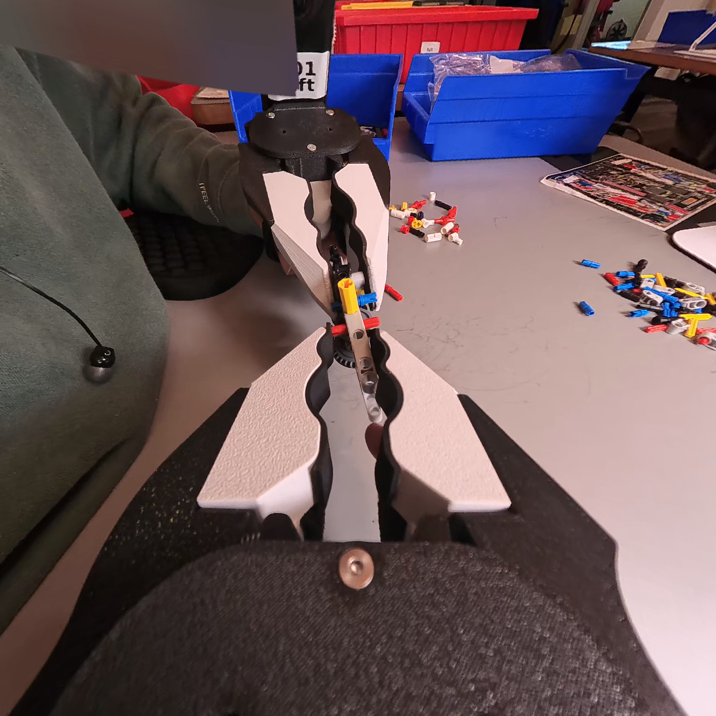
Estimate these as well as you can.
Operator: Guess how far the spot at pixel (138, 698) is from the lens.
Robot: around 38 mm
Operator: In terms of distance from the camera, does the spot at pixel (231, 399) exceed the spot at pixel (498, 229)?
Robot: nope
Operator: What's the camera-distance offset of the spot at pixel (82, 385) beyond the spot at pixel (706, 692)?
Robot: around 52 mm
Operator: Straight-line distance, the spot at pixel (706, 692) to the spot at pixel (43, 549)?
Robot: around 291 mm
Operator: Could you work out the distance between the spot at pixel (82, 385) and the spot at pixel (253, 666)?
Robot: around 193 mm
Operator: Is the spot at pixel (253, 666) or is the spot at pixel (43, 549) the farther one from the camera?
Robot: the spot at pixel (43, 549)
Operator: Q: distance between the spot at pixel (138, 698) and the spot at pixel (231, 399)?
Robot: around 62 mm
